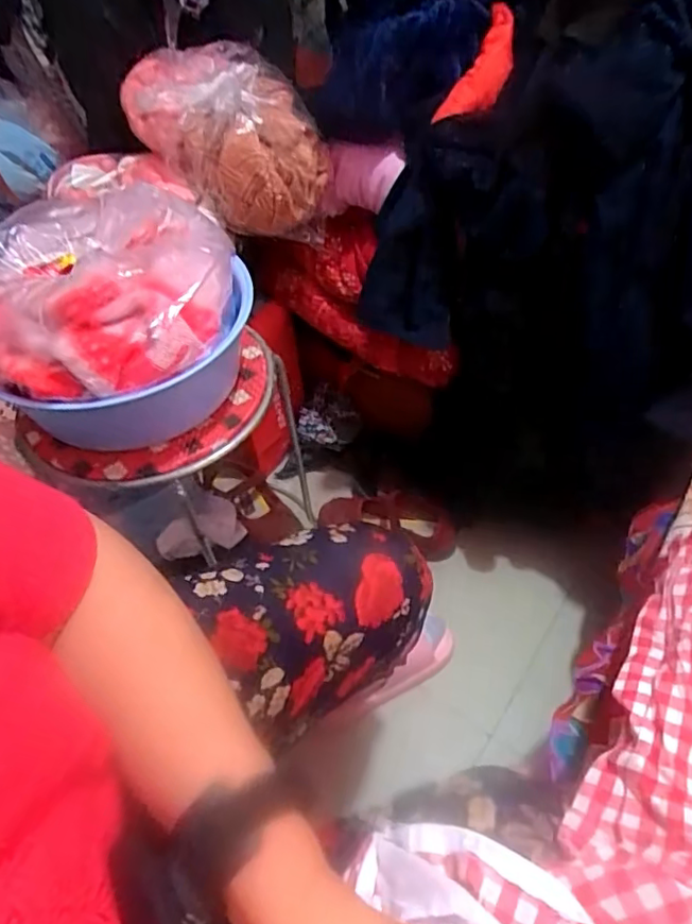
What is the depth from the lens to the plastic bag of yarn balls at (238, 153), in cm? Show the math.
Edges: (140, 60), (314, 232)
Real span across the view: about 29.4 cm
Apparent span = sqrt((314 - 140)^2 + (232 - 60)^2) = 245 px
Focal length: about 610 px
Distance = focal length * real span / apparent span = 610 * 29.4 / 245 = 73.2 cm
